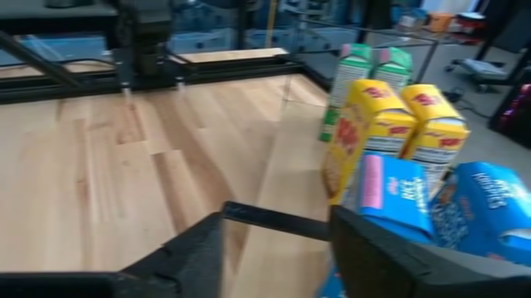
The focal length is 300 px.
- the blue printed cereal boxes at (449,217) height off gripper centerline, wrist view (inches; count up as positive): -2
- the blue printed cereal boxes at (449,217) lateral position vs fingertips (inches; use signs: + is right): 5
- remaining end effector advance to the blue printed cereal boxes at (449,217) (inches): 4
